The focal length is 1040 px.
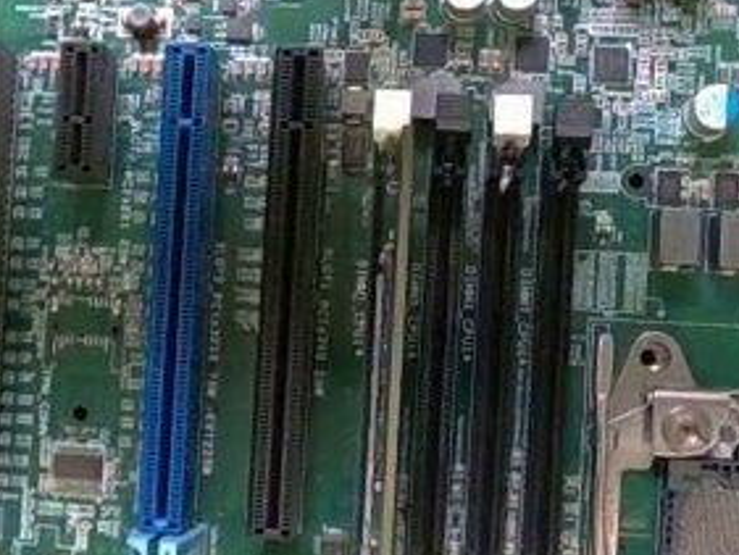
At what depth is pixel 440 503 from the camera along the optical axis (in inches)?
7.43

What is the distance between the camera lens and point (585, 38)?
7.82 inches

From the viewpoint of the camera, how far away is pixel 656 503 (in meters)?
0.190

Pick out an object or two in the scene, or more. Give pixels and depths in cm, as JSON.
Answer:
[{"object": "white latch", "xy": [387, 109], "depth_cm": 18.0}, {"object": "ram", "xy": [377, 377], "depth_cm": 19.1}]

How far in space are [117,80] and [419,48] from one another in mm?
59

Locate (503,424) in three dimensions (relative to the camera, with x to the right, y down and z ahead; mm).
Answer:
(24, 27, 190)

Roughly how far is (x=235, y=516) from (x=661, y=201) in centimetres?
9.9

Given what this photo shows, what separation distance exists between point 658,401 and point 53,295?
0.115 meters

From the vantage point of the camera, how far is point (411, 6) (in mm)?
200

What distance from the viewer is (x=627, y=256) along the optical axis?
0.639 feet

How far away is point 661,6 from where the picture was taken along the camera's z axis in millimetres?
199

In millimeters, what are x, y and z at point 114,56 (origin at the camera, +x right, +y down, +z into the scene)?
(-49, -43, 199)

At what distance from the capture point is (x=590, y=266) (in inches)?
7.67

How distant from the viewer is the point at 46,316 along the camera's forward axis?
0.198 meters

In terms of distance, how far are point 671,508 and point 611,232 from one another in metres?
0.051
